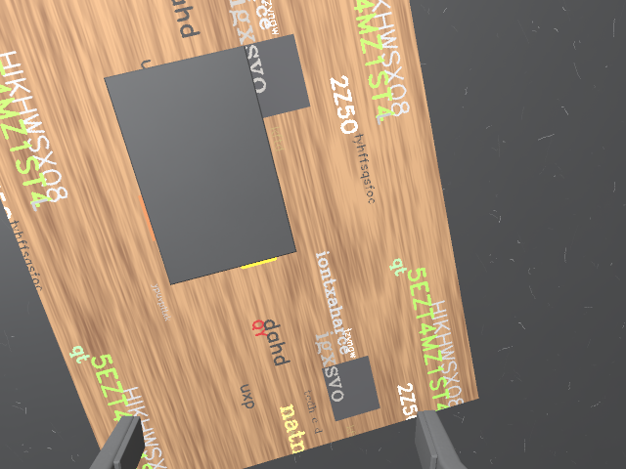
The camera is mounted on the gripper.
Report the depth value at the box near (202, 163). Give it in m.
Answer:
~0.277 m
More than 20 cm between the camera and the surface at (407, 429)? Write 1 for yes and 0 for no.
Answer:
1
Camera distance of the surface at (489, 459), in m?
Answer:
~0.452 m
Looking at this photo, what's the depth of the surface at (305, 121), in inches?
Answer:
~14.3 in
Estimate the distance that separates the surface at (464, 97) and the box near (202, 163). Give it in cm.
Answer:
~21.9 cm
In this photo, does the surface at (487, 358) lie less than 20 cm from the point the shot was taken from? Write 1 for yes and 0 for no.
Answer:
0
